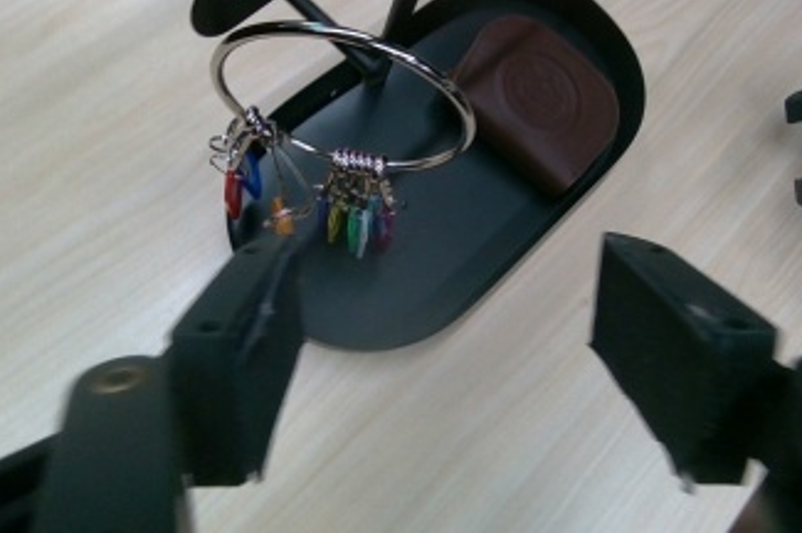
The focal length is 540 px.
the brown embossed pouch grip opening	103 millimeters.
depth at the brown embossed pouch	329 millimeters.
